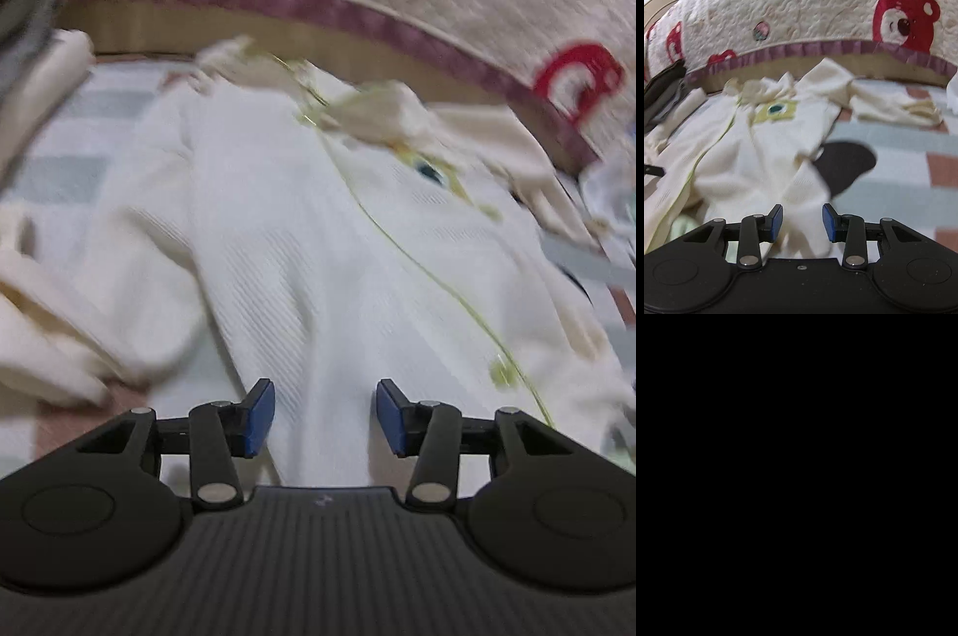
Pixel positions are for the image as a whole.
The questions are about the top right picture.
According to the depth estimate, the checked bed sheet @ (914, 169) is 0.231 meters from the camera.
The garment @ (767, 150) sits 0.303 meters from the camera.
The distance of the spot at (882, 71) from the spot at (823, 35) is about 0.204 meters.
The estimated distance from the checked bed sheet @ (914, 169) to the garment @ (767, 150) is 0.240 meters.
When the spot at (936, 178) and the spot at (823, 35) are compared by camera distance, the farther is the spot at (823, 35).
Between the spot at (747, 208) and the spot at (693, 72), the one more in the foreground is the spot at (747, 208).
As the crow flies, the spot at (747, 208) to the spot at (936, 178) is 0.275 meters.
